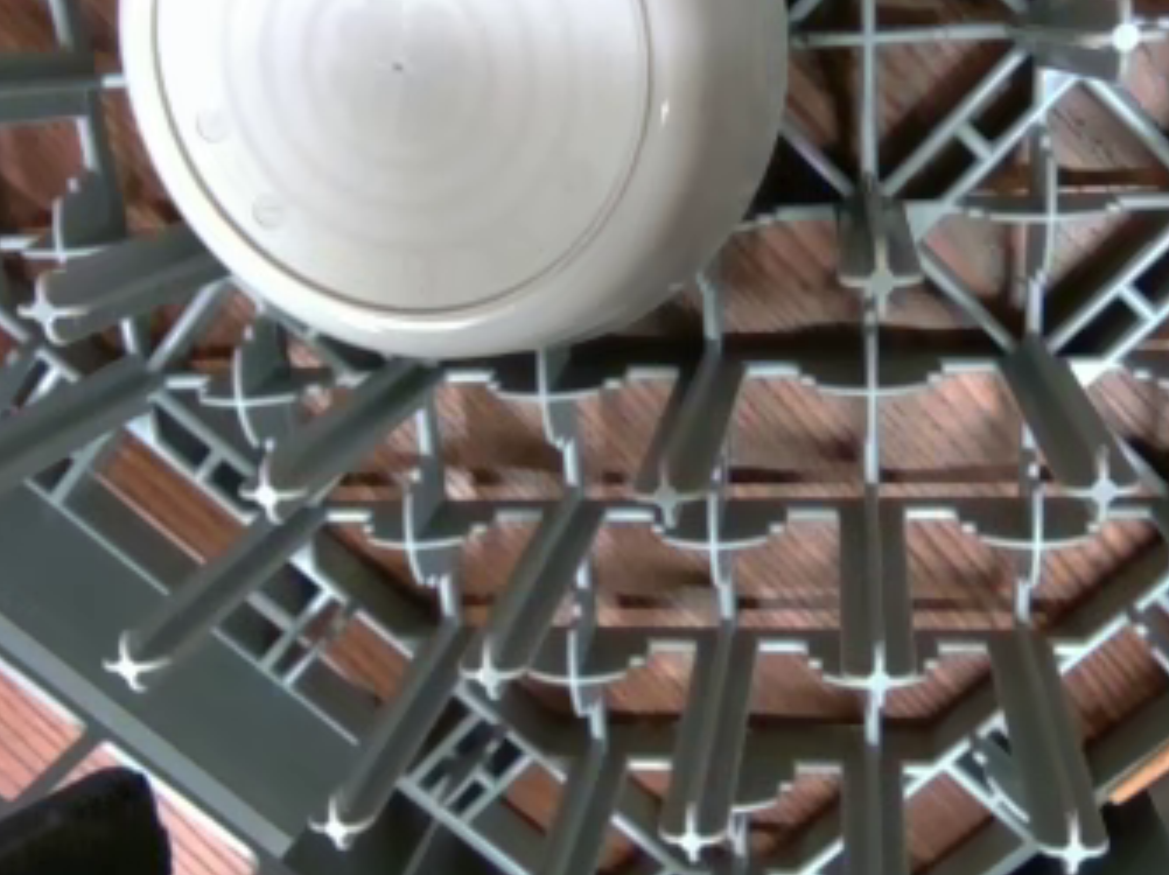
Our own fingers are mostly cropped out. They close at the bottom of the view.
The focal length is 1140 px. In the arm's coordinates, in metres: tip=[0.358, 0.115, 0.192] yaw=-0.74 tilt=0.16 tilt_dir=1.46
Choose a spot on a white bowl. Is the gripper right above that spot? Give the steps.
White bowl: at (456, 15)
Going straight down, the gripper lands at: (786, 321)
Offset right in the picture ≈ -0.049 m
Offset up in the picture ≈ 0.066 m
Picture right, in the arm's axes = (cos(yaw), sin(yaw)) = (cos(-0.74), sin(-0.74)) = (0.738, -0.674)
Picture up, in the arm's axes = (-sin(yaw), cos(yaw)) = (0.674, 0.738)
Move = offset right · picture right + offset up · picture up = -0.049 · (0.738, -0.674) + 0.066 · (0.674, 0.738) = (0.008, 0.082) m
New position = tip + move = (0.358, 0.115) + (0.008, 0.082) = (0.366, 0.197) m
Length of the move = √(0.008² + 0.082²) = 0.082 m
Lined up (within 0.02 m)? 0.082 ≥ 0.02, so no
